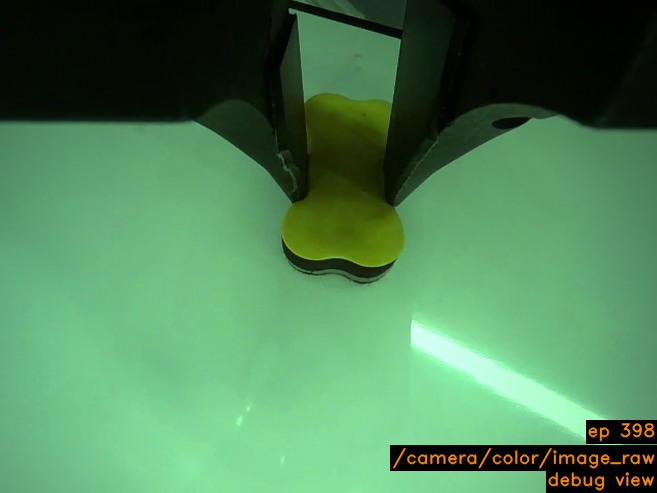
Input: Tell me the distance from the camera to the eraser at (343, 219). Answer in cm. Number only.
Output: 13.3
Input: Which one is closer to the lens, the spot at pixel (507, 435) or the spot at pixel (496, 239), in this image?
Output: spot at pixel (507, 435)
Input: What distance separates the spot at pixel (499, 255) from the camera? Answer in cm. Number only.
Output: 15.6
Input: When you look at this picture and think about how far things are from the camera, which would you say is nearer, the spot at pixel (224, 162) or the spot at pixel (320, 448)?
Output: spot at pixel (320, 448)
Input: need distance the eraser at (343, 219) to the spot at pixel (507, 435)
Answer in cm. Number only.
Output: 8.5
